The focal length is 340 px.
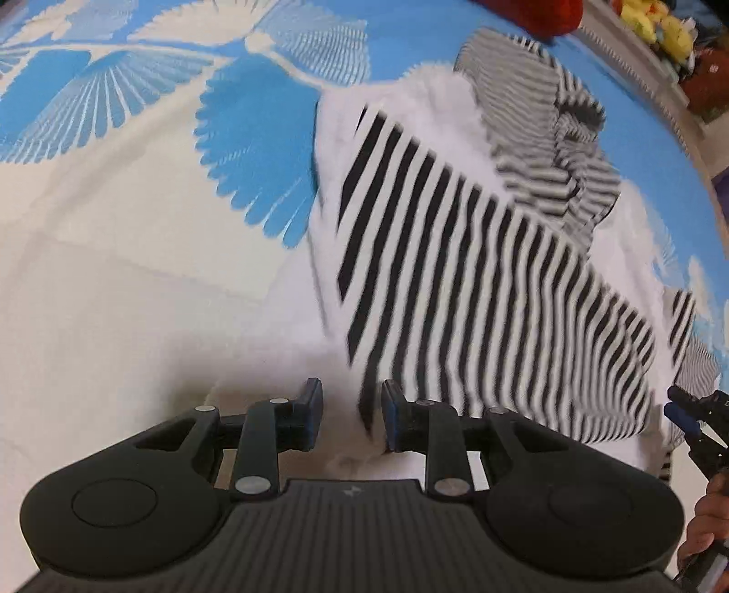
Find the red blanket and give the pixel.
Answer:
[533,16]

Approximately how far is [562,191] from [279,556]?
325 mm

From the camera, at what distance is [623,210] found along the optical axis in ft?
1.10

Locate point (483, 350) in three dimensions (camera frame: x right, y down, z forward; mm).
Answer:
(87, 31, 218)

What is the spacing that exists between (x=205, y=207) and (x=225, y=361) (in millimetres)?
96

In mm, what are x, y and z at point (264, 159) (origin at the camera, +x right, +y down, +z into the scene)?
(-62, -99, 211)

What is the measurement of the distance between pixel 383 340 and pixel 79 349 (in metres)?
0.19

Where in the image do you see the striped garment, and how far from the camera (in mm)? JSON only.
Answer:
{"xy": [479, 283], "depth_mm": 231}

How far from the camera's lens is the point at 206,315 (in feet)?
0.59

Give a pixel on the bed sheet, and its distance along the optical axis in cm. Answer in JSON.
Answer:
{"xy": [136, 283], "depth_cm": 17.0}

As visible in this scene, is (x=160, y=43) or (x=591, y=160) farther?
(x=591, y=160)

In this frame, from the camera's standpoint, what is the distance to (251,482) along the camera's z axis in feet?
0.20

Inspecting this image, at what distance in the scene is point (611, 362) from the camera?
0.25 m

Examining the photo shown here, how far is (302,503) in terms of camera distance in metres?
0.06

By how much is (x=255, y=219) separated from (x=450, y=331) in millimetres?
143

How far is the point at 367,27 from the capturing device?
11.25 inches

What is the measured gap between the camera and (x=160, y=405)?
15.9 cm

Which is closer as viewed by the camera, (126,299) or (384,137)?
(126,299)

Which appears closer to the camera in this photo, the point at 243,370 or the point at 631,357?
the point at 243,370

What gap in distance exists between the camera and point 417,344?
0.20 m
